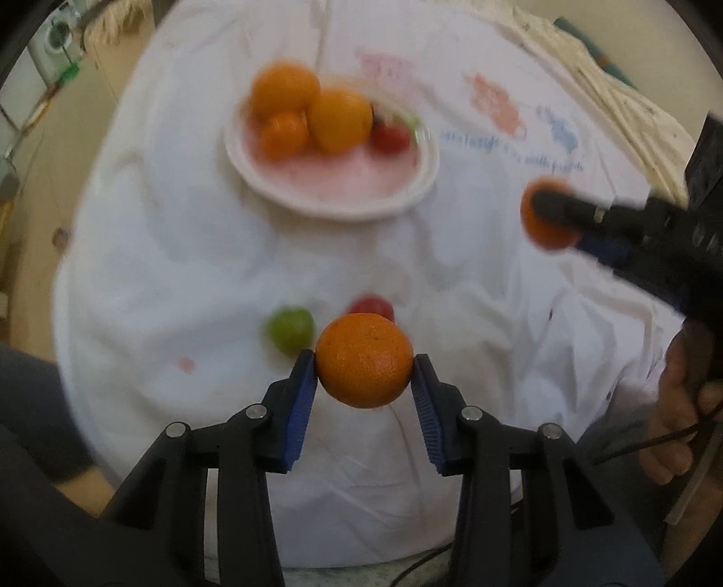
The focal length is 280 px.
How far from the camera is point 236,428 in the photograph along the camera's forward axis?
0.221 feet

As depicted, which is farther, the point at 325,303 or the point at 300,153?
the point at 300,153

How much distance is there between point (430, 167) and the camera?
235 millimetres

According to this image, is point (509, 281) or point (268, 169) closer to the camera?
point (268, 169)

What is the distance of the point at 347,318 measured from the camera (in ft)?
0.40

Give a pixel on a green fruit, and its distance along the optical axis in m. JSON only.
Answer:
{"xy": [290, 328], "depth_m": 0.167}

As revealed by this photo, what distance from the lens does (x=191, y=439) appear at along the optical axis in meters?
0.06

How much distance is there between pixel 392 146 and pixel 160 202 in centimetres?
20.8

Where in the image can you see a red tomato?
(373, 308)

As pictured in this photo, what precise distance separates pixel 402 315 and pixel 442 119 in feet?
0.80

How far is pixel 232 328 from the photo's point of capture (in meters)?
0.17

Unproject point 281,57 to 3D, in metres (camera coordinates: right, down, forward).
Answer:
(-0.102, -0.291, 0.246)

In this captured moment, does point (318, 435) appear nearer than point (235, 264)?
Yes

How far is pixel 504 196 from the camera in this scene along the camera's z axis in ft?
0.87

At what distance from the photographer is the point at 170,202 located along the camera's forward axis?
0.561ft

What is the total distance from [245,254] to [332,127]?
125 mm

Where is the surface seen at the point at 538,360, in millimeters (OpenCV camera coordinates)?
(164, 66, 218)

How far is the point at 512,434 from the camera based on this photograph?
0.221 ft

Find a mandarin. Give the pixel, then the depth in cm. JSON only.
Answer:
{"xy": [364, 360], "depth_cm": 10.4}

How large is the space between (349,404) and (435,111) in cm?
33.2
